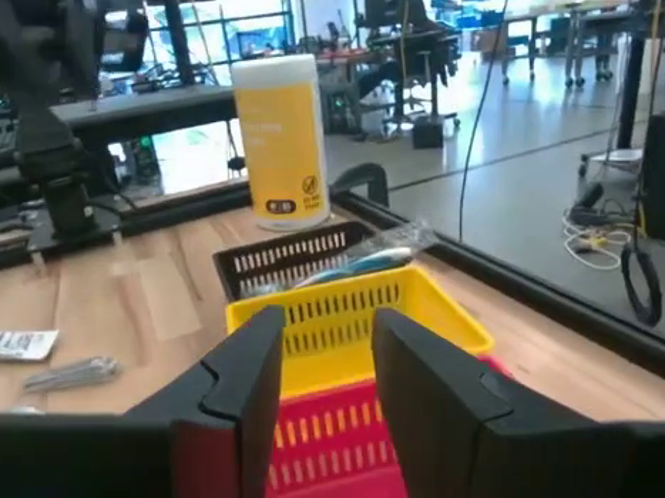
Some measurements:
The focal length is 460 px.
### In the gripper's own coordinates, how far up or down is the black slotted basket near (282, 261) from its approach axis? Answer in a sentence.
For the arm to point straight at the black slotted basket near (282, 261), its up/down shift in the gripper frame is 12 cm down.

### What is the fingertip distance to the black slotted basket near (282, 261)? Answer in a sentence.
The gap between the jaw tips and the black slotted basket near (282, 261) is about 36 cm.

